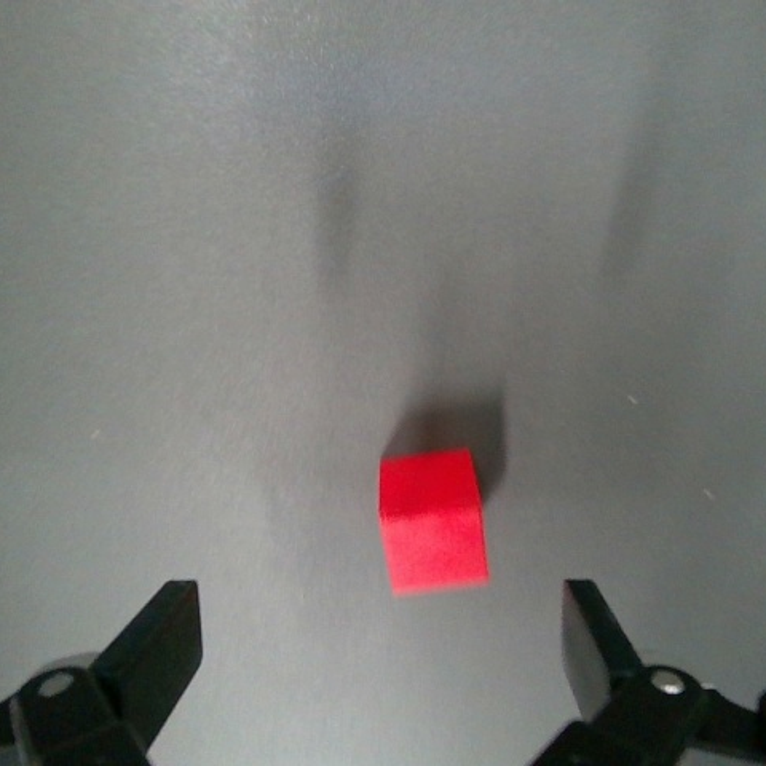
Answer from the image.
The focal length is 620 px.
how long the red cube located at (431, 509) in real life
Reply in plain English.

Based on the photo, the length of the red cube located at (431, 509) is estimated at 4.9cm.

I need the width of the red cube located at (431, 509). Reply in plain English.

Width-wise, the red cube located at (431, 509) comes in at 3.3cm.

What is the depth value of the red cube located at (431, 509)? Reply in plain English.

In camera coordinates, the red cube located at (431, 509) has a depth of 20.7cm.

